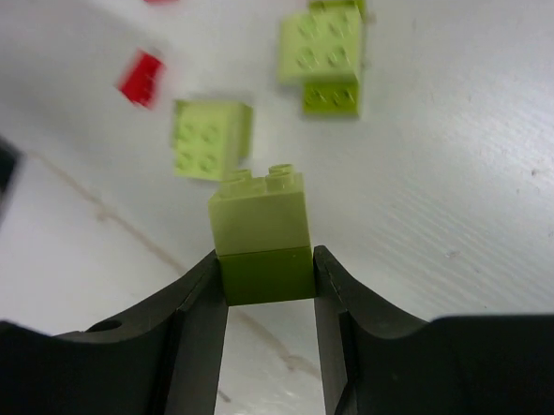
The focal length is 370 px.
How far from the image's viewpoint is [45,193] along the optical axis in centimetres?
29.9

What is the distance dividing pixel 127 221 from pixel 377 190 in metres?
0.180

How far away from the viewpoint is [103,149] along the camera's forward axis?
0.916 ft

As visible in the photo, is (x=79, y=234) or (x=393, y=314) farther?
(x=79, y=234)

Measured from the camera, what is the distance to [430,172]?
8.17 inches

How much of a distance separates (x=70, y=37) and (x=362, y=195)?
0.823ft

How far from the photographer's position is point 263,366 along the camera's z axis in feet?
0.806

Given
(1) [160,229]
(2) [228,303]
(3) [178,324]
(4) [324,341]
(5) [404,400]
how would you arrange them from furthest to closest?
1. (1) [160,229]
2. (2) [228,303]
3. (4) [324,341]
4. (3) [178,324]
5. (5) [404,400]

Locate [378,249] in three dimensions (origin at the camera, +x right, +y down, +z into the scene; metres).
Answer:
(0.060, 0.025, 0.219)

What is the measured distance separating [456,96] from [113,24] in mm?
240

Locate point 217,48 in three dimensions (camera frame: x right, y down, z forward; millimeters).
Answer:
(-39, -106, 245)

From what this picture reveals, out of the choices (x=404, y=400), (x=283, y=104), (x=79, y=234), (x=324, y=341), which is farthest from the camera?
(x=79, y=234)

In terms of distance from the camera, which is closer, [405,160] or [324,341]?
[324,341]

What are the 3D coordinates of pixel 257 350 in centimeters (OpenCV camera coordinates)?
(-1.3, 9.5, 24.6)

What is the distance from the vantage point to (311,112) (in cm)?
20.9

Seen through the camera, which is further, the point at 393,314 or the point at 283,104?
the point at 283,104

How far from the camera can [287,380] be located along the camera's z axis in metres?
0.241

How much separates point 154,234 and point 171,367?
211 mm

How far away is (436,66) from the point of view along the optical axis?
0.667ft

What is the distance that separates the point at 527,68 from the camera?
18.9 centimetres

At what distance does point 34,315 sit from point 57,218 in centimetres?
8.5

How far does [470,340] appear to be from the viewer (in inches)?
1.26

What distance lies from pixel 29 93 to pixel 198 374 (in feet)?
1.008
